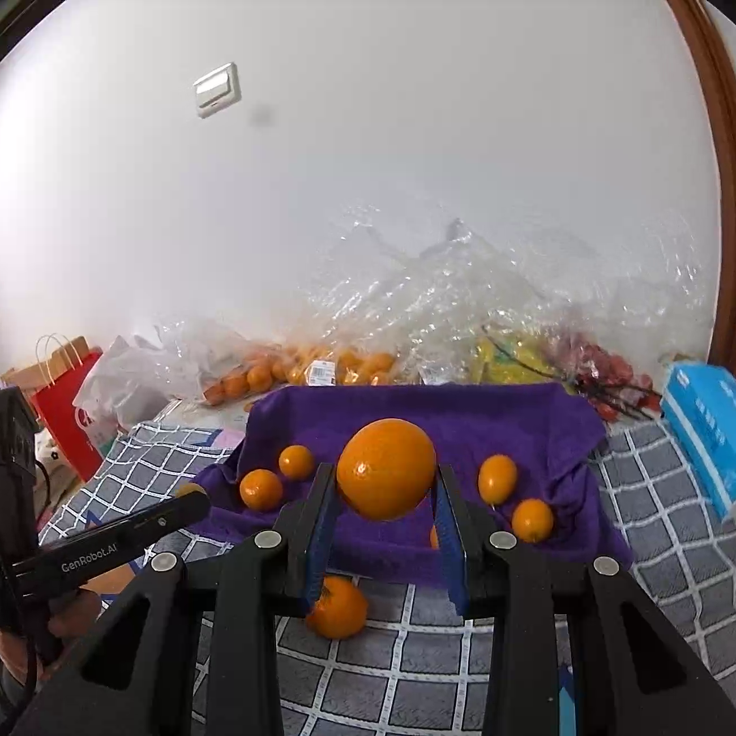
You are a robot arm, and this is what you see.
1. the orange @ (386, 466) how wide
1.4 in.
2. Work out how far the grey grid-patterned cloth @ (414, 673) is from the camera's viewpoint.
6.3 in.
3. Find the depth of the orange @ (386, 466).
4.2 in.
